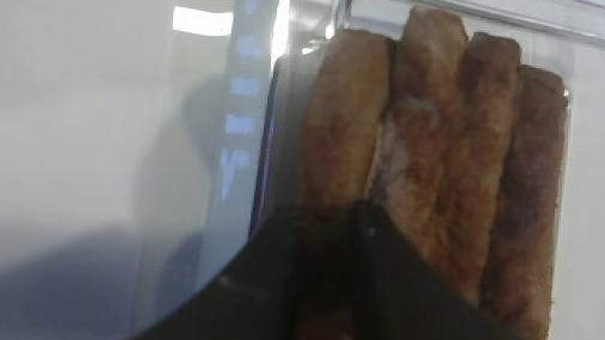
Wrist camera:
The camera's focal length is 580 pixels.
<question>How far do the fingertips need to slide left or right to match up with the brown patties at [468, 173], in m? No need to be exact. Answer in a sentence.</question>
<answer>Lining my fingers up with the brown patties at [468, 173] takes a sideways move of 0.03 m right.</answer>
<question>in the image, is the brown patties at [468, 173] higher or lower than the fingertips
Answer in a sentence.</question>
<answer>The brown patties at [468, 173] is higher in the image.</answer>
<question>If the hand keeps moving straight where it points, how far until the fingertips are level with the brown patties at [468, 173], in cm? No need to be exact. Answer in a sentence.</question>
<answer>Along the gripper's pointing direction, the brown patties at [468, 173] lies ahead of the fingertips by 2 cm.</answer>
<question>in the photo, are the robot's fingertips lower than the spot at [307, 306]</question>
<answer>No.</answer>
